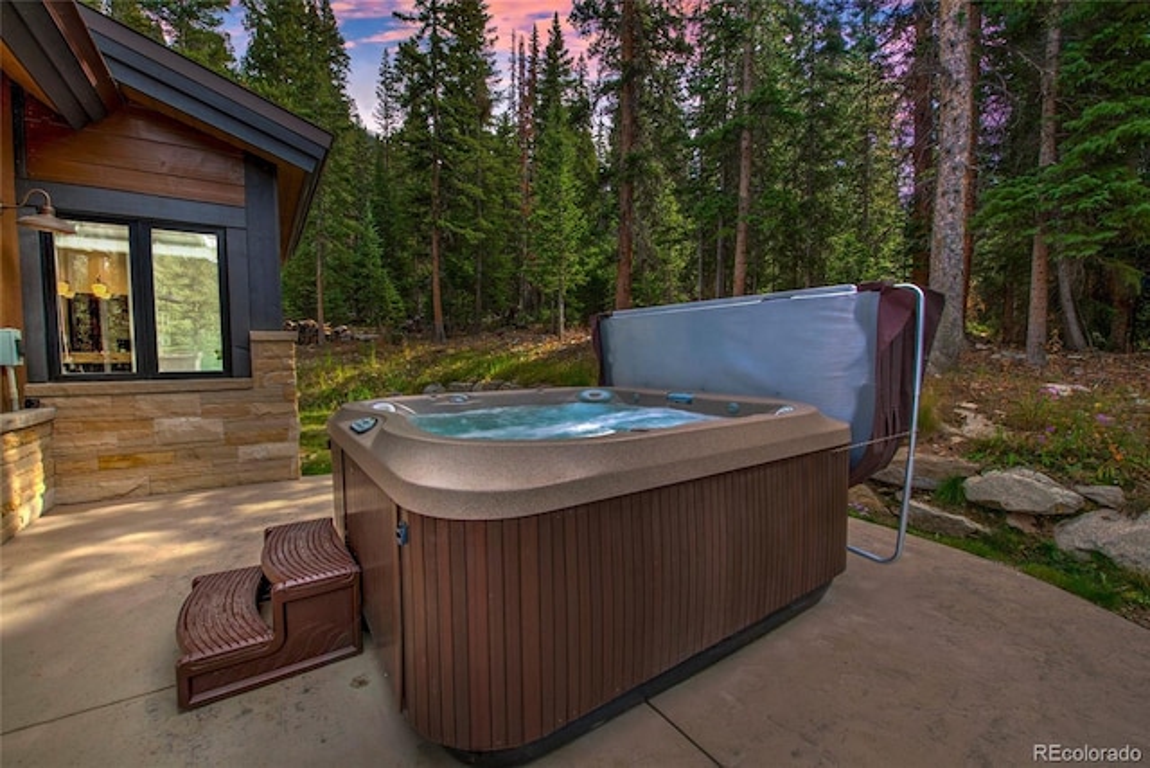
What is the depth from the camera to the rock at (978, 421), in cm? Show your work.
Edges: (956, 430), (997, 430)
True size parallel to the image plane ≈ 30.8 cm
Size in pixels = 997 - 956 = 41 px
Focal length ≈ 500 px
Distance = focal length × true size / size in pixels = 500 × 30.8 / 41 = 375.6 cm
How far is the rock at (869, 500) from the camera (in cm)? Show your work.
Edges: (851, 488), (891, 517)
True size parallel to the image plane ≈ 36.7 cm
Size in pixels = √((891 - 851)² + (517 - 488)²) = 49 px
Distance = focal length × true size / size in pixels = 500 × 36.7 / 49 = 374.5 cm
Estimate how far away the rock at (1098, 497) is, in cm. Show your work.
Edges: (1077, 491), (1125, 496)
True size parallel to the image plane ≈ 27.9 cm
Size in pixels = √((1125 - 1077)² + (496 - 491)²) = 48 px
Distance = focal length × true size / size in pixels = 500 × 27.9 / 48 = 290.6 cm
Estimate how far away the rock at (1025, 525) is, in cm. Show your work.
Edges: (1005, 520), (1038, 525)
True size parallel to the image plane ≈ 20.4 cm
Size in pixels = √((1038 - 1005)² + (525 - 520)²) = 33 px
Distance = focal length × true size / size in pixels = 500 × 20.4 / 33 = 309.1 cm
